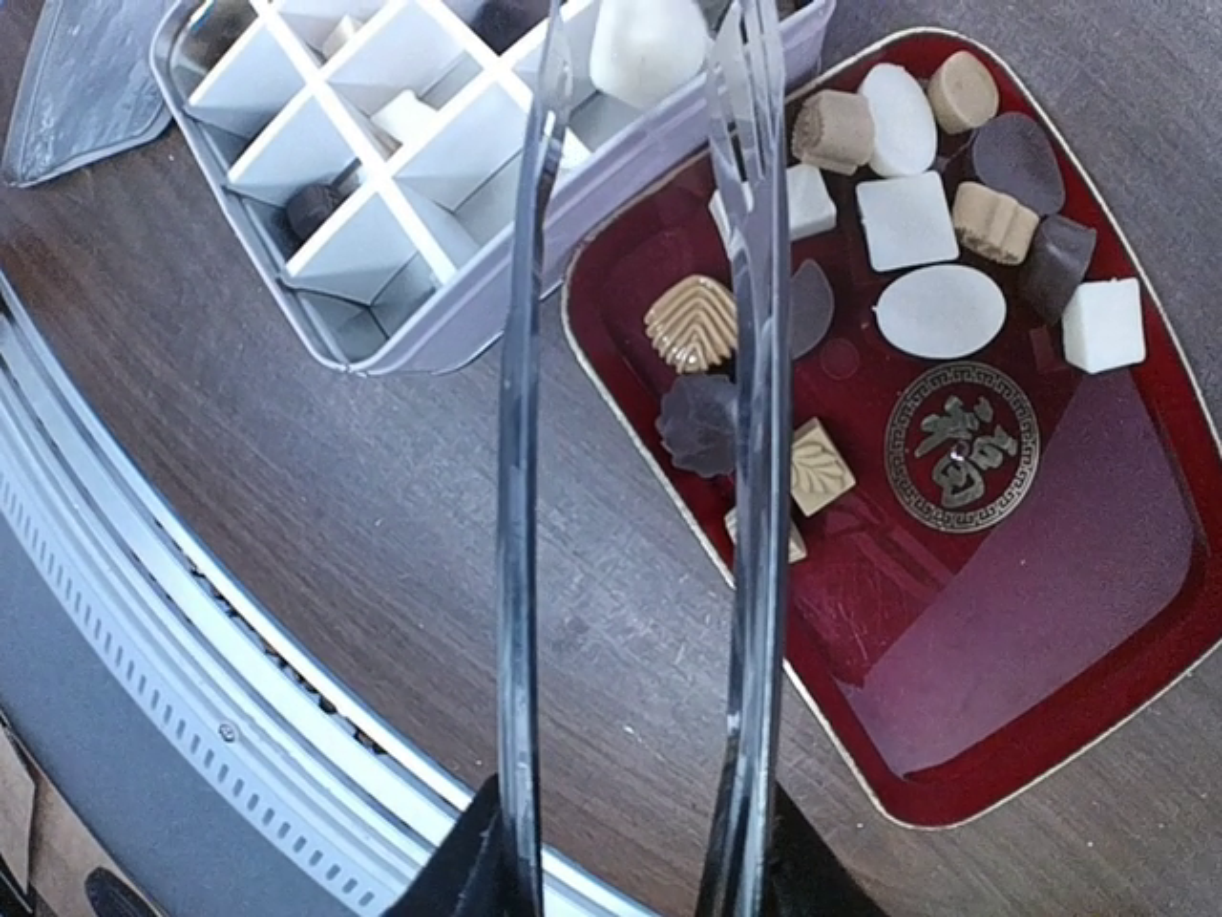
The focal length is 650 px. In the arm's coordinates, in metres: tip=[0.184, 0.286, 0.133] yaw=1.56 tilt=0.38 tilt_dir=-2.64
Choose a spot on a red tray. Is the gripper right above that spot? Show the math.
Red tray: pixel (961, 663)
Going straight down, the gripper lands at: (700, 587)
Offset right in the image ≈ 0.093 m
Offset up in the image ≈ -0.029 m
Image right, in the arm's axes = (cos(yaw), sin(yaw)) = (cos(1.56), sin(1.56)) = (0.011, 1.000)
Image up, in the arm's axes = (-sin(yaw), cos(yaw)) = (-1.000, 0.011)
Move = offset right × image right + offset up × image up = 0.093 × (0.011, 1.000) + (-0.029) × (-1.000, 0.011) = (0.030, 0.093) m
Goal = tip + move = (0.184, 0.286) + (0.030, 0.093) = (0.214, 0.379) m
Length of the move = √(0.030² + 0.093²) = 0.098 m
Lined up (within 0.02 m)? 0.098 ≥ 0.02, so no
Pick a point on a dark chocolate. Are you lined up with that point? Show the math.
Dark chocolate: pixel (697, 419)
Going straight down, the gripper lands at: (700, 587)
Offset right in the image ≈ 0.001 m
Offset up in the image ≈ 0.056 m
Image right, in the arm's axes = (cos(yaw), sin(yaw)) = (cos(1.56), sin(1.56)) = (0.011, 1.000)
Image up, in the arm's axes = (-sin(yaw), cos(yaw)) = (-1.000, 0.011)
Move = offset right × image right + offset up × image up = 0.001 × (0.011, 1.000) + 0.056 × (-1.000, 0.011) = (-0.056, 0.002) m
Goal = tip + move = (0.184, 0.286) + (-0.056, 0.002) = (0.128, 0.288) m
Length of the move = √((-0.056)² + 0.002²) = 0.056 m
Lined up (within 0.02 m)? 0.056 ≥ 0.02, so no
